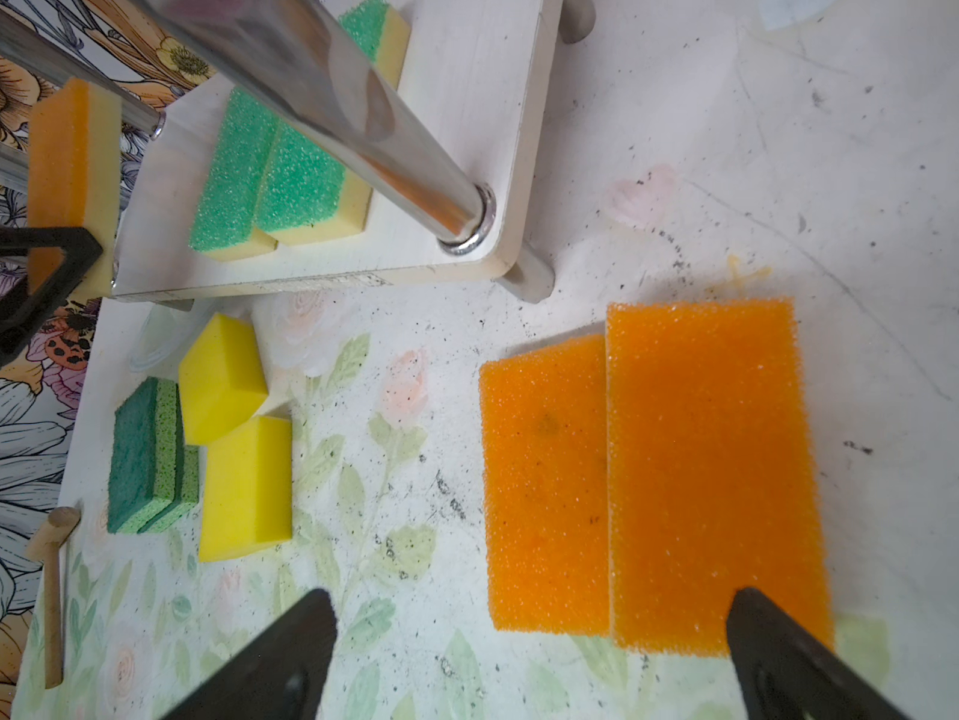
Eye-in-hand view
In this photo, the way the yellow sponge @ <248, 520> must go, left or right, to reach the orange sponge @ <540, 390> is right.
Along the image's vertical axis, the yellow sponge @ <248, 520> is displaced from the orange sponge @ <540, 390> in this direction: down.
the depth move for the yellow sponge @ <248, 520> to reach the orange sponge @ <540, 390>, relative to the camera, is closer
